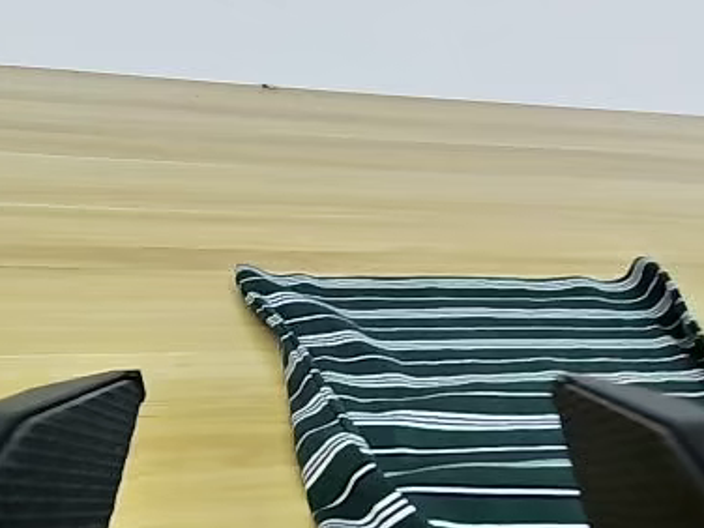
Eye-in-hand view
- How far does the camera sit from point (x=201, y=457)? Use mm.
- 237 mm.
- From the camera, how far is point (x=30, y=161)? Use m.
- 0.490 m.
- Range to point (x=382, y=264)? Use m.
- 0.415 m.
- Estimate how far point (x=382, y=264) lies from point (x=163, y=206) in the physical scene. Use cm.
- 18.1 cm.
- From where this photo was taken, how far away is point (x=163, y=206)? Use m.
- 0.450 m.
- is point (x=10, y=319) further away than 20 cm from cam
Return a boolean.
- True
